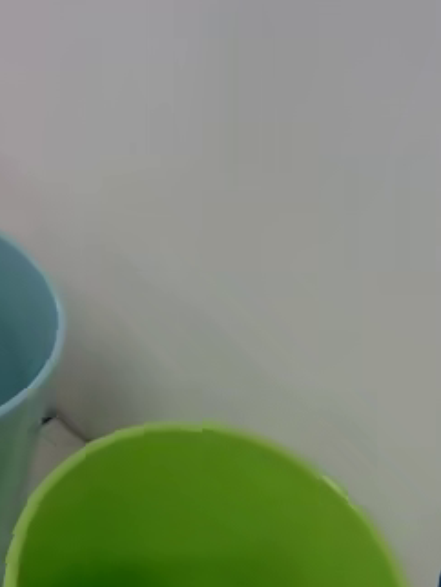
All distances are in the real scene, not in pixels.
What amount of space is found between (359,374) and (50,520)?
7.61 inches

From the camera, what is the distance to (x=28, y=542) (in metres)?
0.27

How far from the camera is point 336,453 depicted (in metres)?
0.43

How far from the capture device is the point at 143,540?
1.218 ft

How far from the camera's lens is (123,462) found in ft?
1.05

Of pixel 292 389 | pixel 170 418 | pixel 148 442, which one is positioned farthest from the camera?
pixel 170 418

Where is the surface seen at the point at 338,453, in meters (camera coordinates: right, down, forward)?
(0.071, 0.097, 0.433)

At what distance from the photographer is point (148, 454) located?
326mm

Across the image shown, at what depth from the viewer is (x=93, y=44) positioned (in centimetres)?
42.7

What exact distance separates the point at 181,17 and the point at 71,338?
248mm

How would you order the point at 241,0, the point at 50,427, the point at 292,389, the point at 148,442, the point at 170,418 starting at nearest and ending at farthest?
the point at 148,442, the point at 241,0, the point at 292,389, the point at 170,418, the point at 50,427

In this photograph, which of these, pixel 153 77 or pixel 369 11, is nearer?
pixel 369 11

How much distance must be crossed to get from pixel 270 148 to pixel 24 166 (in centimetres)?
19.6

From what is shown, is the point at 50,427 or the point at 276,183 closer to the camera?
the point at 276,183

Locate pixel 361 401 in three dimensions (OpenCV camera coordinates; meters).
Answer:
(0.080, 0.062, 0.411)

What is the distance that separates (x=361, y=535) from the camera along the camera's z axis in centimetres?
31.7

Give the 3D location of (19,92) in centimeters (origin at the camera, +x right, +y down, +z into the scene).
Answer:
(-13.1, -12.9, 47.6)

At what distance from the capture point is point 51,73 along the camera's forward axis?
17.84 inches

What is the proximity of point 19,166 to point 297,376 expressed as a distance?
0.24 meters

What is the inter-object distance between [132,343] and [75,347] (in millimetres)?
63

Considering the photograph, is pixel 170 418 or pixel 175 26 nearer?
pixel 175 26

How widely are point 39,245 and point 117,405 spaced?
13.3 centimetres

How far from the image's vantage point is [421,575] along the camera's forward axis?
0.43 metres
